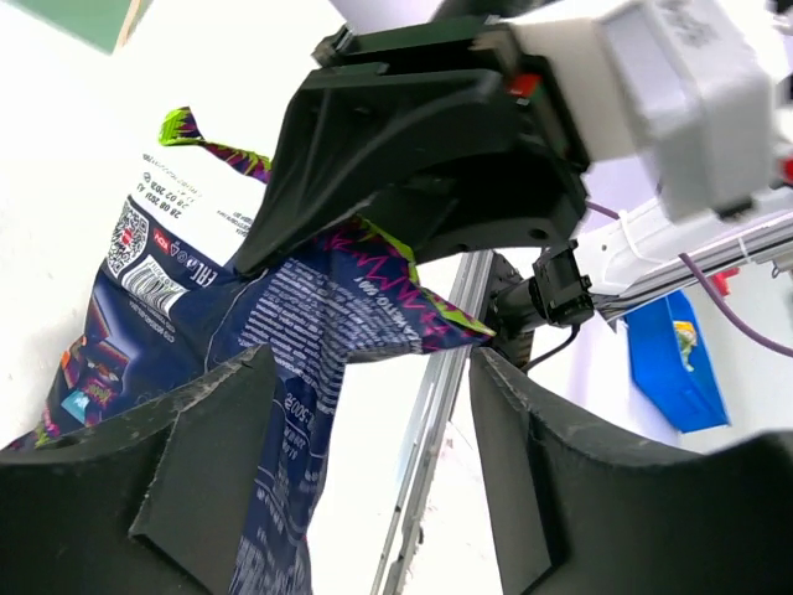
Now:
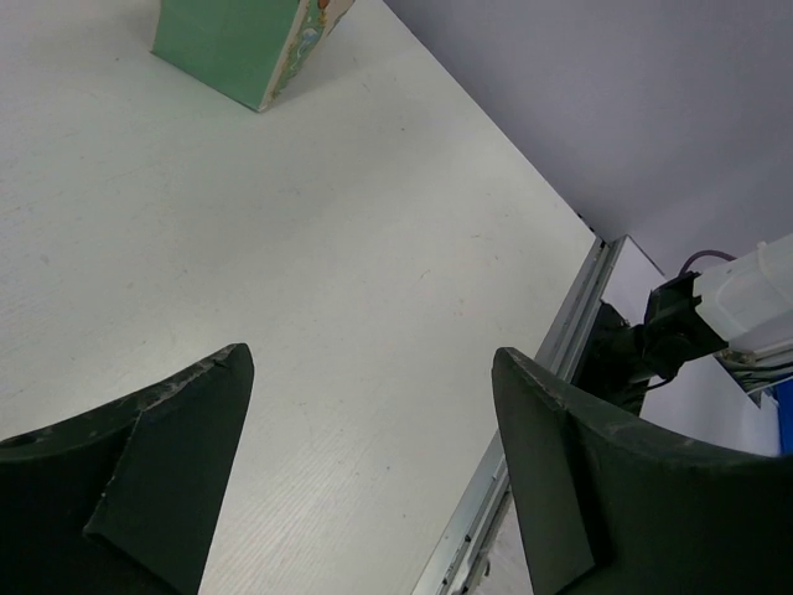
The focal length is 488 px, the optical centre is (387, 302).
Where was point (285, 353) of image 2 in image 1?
hidden
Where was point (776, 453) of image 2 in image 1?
[627, 369]
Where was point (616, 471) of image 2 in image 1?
on the gripper
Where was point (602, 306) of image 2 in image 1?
[495, 257]
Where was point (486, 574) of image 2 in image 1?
[420, 542]
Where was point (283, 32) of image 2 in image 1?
out of view
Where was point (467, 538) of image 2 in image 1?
[397, 508]
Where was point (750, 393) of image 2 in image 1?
[609, 321]
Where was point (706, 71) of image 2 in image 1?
hidden
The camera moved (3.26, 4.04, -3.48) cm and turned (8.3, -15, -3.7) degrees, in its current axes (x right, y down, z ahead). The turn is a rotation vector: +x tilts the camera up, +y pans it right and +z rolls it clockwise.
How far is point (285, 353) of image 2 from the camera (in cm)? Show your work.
Same point in image 1: hidden, so can't triangulate
Estimated depth: about 38.8 cm
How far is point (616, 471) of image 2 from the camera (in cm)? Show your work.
Same point in image 1: it moves with the camera, so can't triangulate
Estimated depth: about 6.9 cm
